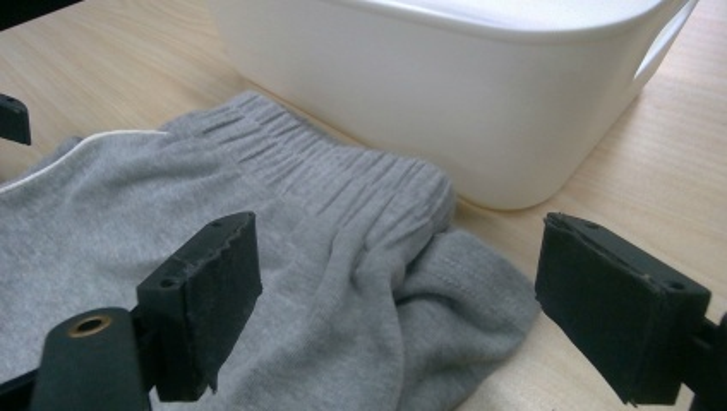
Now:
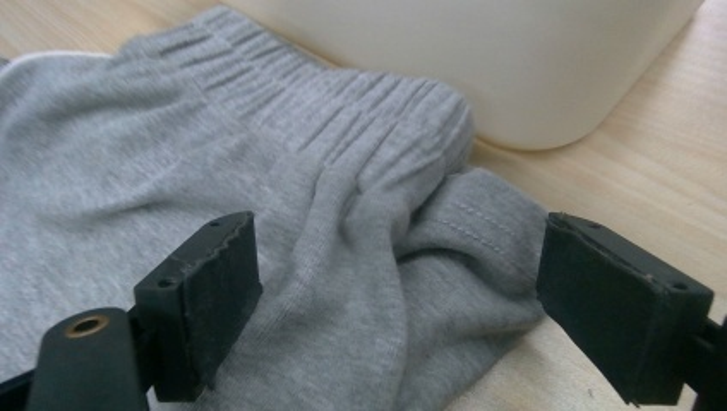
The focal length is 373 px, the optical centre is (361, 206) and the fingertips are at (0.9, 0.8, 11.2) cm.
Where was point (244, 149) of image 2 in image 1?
[272, 212]
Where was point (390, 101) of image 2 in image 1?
[389, 176]
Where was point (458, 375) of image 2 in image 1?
[446, 396]
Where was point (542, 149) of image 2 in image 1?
[515, 209]
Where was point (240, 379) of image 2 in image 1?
[275, 395]
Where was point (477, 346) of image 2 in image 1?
[460, 373]
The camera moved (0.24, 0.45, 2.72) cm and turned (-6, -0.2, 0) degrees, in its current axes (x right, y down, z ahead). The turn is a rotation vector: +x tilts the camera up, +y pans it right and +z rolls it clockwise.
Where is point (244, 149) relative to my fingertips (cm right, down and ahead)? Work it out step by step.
Same point in image 1: (272, 212)
Lens distortion: small
Without the rotation = (272, 212) rotated by (6, 0.2, 0) degrees = (273, 173)
Shift in x = 273 - 244 = 29 px
Pixels from centre = 273 - 361 = -88 px
Depth = (focal length * move right - pixels from centre * move ahead) / shift = (373 * 0.24 - (-88) * 2.72) / 29 = (89.52 - (-239.36)) / 29 = 328.88 / 29 = 11.3 cm
Right of the camera = (x - centre x) * depth / focal length = (244 - 361) * 11.3 / 373 = -3.5 cm
Down from the camera = (y - centre y) * depth / focal length = (149 - 206) * 11.3 / 373 = -1.7 cm
From the fingertips = (right, down, depth) - fingertips = (-3.5, -1.7, 11.3) - (0.9, 0.8, 11.2) = (-4.4, -2.5, 0.1) cm
Between the fingers? no
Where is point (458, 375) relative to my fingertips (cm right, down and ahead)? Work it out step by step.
Same point in image 1: (446, 396)
Lens distortion: small
Without the rotation = (446, 396) rotated by (6, 0.2, 0) degrees = (443, 349)
Shift in y = 349 - 375 = -26 px
Pixels from centre = 349 - 206 = 143 px
Depth = (focal length * move down - pixels from centre * move ahead) / shift = (373 * 0.45 - 143 * 2.72) / (-26) = (167.85 - 388.96) / (-26) = -221.11 / (-26) = 8.5 cm
Right of the camera = (x - centre x) * depth / focal length = (458 - 361) * 8.5 / 373 = 2.2 cm
Down from the camera = (y - centre y) * depth / focal length = (375 - 206) * 8.5 / 373 = 3.9 cm
From the fingertips = (right, down, depth) - fingertips = (2.2, 3.9, 8.5) - (0.9, 0.8, 11.2) = (1.3, 3.1, -2.7) cm
Between the fingers? no
